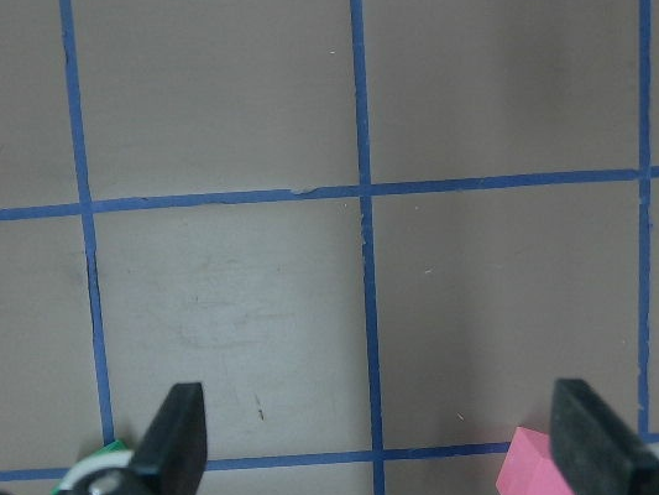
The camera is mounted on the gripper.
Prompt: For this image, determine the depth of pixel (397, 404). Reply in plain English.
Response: The distance from the camera to pixel (397, 404) comes out to 50.6cm.

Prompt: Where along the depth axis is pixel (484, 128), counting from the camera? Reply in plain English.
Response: Along the camera's viewing axis, pixel (484, 128) is 48.2cm out.

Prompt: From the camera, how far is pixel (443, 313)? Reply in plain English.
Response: As far as I can tell, pixel (443, 313) is 49.8cm from the camera.

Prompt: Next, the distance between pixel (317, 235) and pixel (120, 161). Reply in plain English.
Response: Straight-line distance, pixel (317, 235) to pixel (120, 161): 17.5cm.

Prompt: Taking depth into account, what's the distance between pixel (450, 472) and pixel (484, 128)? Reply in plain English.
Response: Pixel (450, 472) and pixel (484, 128) sit about 30.2cm from each other.

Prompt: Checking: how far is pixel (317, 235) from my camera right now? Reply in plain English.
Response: Relative to the camera, pixel (317, 235) sits at a depth of 49.1cm.

